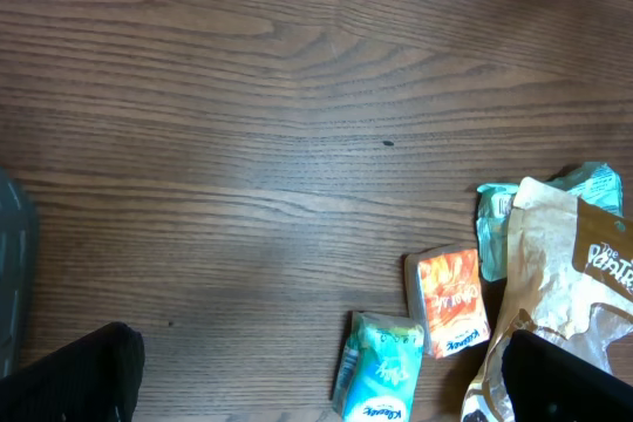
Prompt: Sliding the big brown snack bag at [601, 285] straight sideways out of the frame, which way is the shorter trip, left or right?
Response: Right

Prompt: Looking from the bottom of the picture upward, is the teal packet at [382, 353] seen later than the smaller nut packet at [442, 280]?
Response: No

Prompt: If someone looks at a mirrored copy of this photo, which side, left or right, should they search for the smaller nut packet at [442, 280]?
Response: Left

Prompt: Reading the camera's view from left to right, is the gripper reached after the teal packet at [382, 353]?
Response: No

